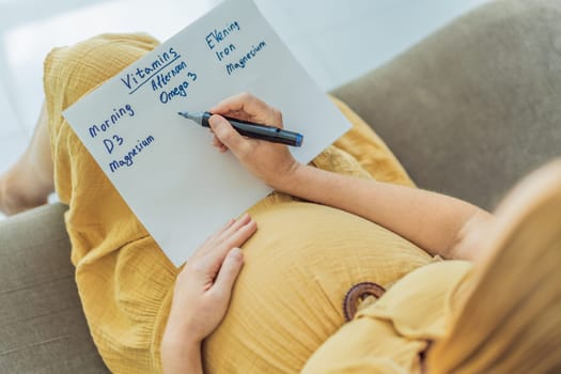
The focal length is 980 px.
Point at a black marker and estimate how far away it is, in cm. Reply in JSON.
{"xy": [251, 129], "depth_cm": 100.7}
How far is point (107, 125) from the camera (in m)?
1.008
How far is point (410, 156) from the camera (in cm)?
125.6
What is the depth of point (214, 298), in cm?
95.0
